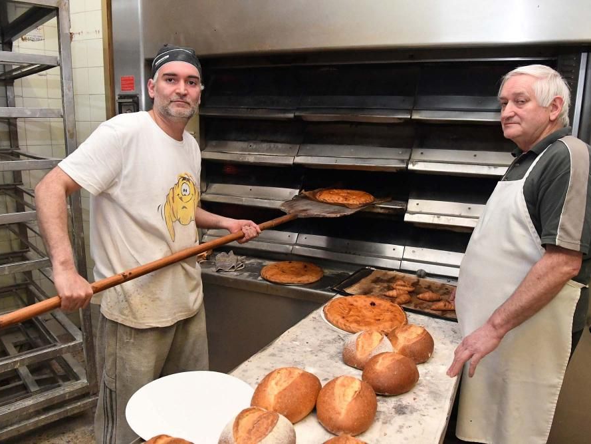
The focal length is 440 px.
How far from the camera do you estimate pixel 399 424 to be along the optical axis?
47.8 inches

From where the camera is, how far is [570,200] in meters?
1.40

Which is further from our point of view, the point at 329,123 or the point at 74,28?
the point at 74,28

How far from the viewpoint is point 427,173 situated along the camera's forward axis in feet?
7.81

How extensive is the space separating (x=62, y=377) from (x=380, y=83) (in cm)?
298

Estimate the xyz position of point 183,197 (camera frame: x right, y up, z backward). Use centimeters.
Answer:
(-49, 11, -193)

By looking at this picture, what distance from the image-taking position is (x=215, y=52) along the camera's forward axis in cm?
251

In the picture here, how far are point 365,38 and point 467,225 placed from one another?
108cm

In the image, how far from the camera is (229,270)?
2.71 meters

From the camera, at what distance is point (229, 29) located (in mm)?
2454

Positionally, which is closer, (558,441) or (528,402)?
(528,402)

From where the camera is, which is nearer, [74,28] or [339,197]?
[339,197]

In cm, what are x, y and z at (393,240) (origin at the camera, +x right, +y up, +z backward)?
(60, -11, -266)

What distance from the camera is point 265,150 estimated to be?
9.34ft

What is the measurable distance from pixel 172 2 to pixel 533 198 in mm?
2240

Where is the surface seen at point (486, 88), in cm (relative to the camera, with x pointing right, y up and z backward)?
(103, 72, -233)

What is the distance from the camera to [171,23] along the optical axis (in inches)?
103

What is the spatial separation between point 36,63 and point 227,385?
6.93 feet

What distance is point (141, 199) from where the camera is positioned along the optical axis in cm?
177

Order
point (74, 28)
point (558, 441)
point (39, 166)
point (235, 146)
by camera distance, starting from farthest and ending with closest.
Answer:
point (74, 28) → point (235, 146) → point (39, 166) → point (558, 441)

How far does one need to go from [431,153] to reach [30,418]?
2786 mm

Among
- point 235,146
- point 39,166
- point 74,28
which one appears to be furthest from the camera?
point 74,28

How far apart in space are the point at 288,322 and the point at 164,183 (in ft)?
3.68
